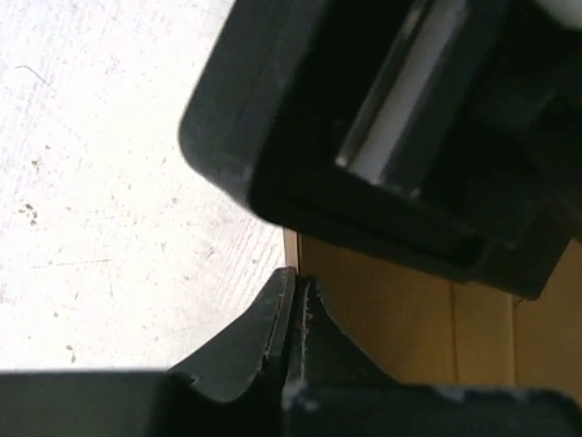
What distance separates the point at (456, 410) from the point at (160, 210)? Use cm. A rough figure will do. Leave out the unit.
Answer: 24
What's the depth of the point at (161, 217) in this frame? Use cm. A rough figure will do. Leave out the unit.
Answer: 26
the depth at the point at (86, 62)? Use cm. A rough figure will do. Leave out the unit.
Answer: 25
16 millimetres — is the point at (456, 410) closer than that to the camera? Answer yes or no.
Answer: No.
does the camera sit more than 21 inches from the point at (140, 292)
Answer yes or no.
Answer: No.
